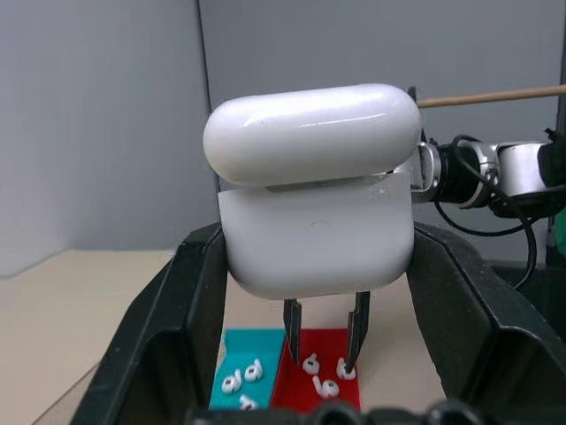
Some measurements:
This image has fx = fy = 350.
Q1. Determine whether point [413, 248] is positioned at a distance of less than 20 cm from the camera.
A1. yes

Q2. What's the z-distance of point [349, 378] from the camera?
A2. The depth of point [349, 378] is 31.8 cm.

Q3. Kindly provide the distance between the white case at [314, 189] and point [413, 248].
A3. The actual distance between the white case at [314, 189] and point [413, 248] is close to 3.1 cm.

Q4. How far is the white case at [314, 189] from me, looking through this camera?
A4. Seen from the camera, the white case at [314, 189] lies at a depth of 8.6 cm.

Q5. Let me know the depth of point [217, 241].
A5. Point [217, 241] is at a depth of 8.9 cm.

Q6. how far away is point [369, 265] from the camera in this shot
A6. The distance from the camera to point [369, 265] is 8.7 cm.

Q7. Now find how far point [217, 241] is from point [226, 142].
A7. The Euclidean distance from point [226, 142] to point [217, 241] measures 2.7 cm.

